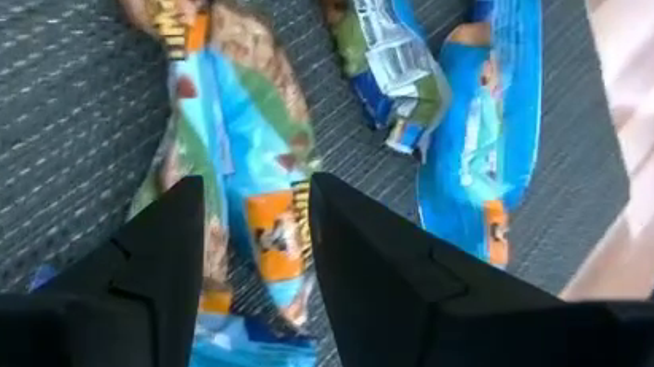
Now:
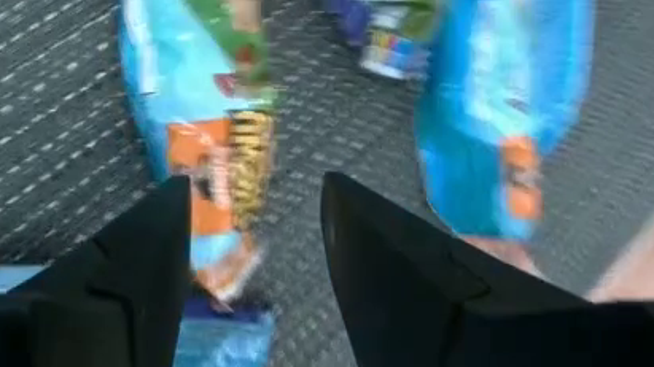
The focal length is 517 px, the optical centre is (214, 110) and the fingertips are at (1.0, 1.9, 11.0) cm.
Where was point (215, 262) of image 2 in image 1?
[291, 298]
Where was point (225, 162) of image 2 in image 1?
[292, 224]
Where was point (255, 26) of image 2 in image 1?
[305, 117]
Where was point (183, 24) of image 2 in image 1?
[251, 118]
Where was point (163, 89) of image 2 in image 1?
[239, 170]
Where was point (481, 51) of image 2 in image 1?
[470, 135]
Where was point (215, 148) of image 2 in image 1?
[284, 214]
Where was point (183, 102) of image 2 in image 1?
[255, 179]
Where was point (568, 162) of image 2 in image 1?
[524, 220]
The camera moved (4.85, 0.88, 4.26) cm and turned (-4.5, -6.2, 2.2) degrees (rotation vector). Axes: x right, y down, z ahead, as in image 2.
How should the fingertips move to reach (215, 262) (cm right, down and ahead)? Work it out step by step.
Match in image 1: (291, 298)
Lens distortion: small
Corrected for the turn = (291, 298) rotated by (4.5, 6.2, -2.2) degrees = (353, 253)
Shift in x = 353 - 215 = 138 px
Pixels from centre = 353 - 214 = 139 px
Depth = (focal length * move right - pixels from centre * move ahead) / shift = (517 * 4.85 - 139 * 4.26) / 138 = (2507.45 - 592.14) / 138 = 1915.31 / 138 = 13.9 cm
Right of the camera = (x - centre x) * depth / focal length = (215 - 214) * 13.9 / 517 = 0.0 cm
Down from the camera = (y - centre y) * depth / focal length = (262 - 110) * 13.9 / 517 = 4.1 cm
Offset = (right, down, depth) - fingertips = (0.0, 4.1, 13.9) - (1.0, 1.9, 11.0) = (-1.0, 2.2, 2.9) cm
Would closing now pinch that exact spot? no
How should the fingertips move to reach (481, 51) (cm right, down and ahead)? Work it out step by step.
Match in image 1: (470, 135)
Lens distortion: small
Corrected for the turn = (470, 135) rotated by (4.5, 6.2, -2.2) degrees = (544, 83)
Shift in x = 544 - 481 = 63 px
Pixels from centre = 544 - 214 = 330 px
Depth = (focal length * move right - pixels from centre * move ahead) / shift = (517 * 4.85 - 330 * 4.26) / 63 = (2507.45 - 1405.8) / 63 = 1101.65 / 63 = 17.5 cm
Right of the camera = (x - centre x) * depth / focal length = (481 - 214) * 17.5 / 517 = 9.0 cm
Down from the camera = (y - centre y) * depth / focal length = (51 - 110) * 17.5 / 517 = -2.0 cm
Offset = (right, down, depth) - fingertips = (9.0, -2.0, 17.5) - (1.0, 1.9, 11.0) = (8.0, -3.9, 6.5) cm
Would closing now pinch that exact spot? no
